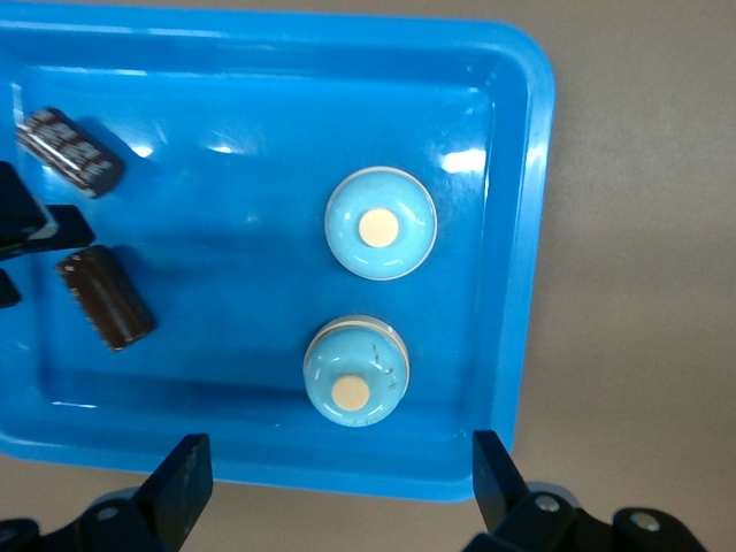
1. Shifting the gripper to the camera's left: is that moving closer to the dark brown capacitor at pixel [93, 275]?
yes
2. Which sideways direction, right or left, would bring the gripper nearer to the dark brown capacitor as the camera sees it?
left
3. Is the horizontal gap from the blue tray at pixel [238, 115] to the left edge bigger than half the image width?
no
